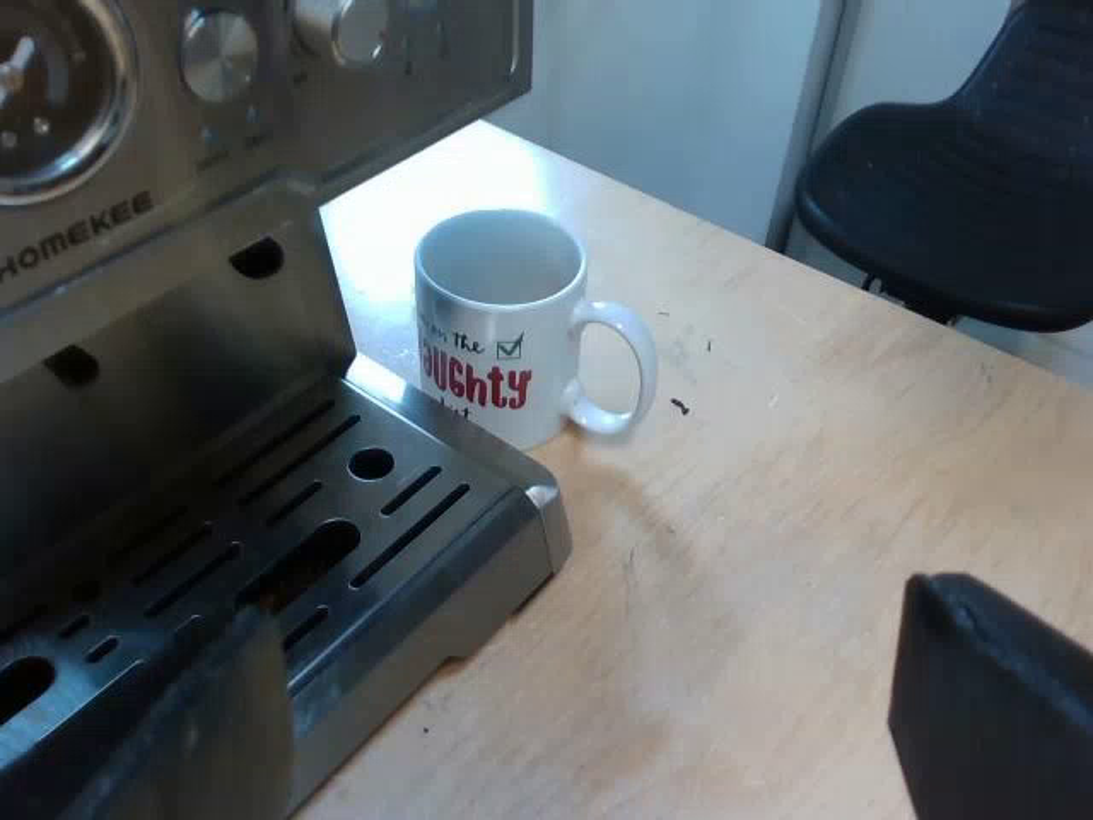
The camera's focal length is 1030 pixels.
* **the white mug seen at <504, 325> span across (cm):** 10.6
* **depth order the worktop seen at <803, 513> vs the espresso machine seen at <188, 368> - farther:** worktop
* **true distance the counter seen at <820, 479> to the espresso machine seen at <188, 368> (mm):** 303
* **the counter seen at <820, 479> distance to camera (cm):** 52.2
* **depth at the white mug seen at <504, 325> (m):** 0.456
